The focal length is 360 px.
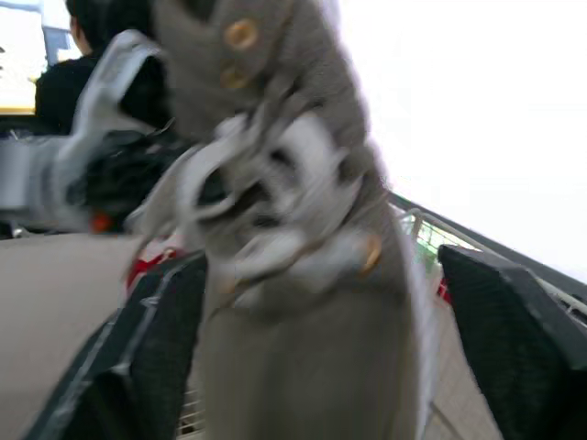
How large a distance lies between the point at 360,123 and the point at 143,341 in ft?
0.28

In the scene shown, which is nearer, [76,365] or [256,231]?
[76,365]

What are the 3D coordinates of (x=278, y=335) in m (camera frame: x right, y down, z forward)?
(-0.006, 0.040, 0.127)

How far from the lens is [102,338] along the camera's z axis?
6.3 cm

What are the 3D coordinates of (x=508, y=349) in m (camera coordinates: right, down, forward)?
(0.043, 0.026, 0.070)

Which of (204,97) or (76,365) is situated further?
(204,97)

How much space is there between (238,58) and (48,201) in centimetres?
17.6

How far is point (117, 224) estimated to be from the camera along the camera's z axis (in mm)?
203

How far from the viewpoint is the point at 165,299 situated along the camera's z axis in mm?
73

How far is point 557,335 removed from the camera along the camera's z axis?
0.200ft

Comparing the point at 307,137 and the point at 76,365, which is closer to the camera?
the point at 76,365

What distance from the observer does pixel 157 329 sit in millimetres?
69

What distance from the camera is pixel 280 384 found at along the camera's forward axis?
12.6 centimetres

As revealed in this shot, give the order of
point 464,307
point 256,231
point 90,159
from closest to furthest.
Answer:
point 464,307 < point 256,231 < point 90,159

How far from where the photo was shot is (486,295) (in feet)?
0.26

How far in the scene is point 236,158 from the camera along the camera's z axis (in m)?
0.12

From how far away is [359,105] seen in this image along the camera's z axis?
111 millimetres

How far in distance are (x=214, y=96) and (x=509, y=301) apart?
11.0cm

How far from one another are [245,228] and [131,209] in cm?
10.2

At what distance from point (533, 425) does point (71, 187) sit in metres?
0.22

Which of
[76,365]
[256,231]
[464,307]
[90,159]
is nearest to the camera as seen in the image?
[76,365]

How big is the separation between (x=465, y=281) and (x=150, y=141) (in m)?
0.18

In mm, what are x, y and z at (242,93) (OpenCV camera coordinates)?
(-17, -44, 121)
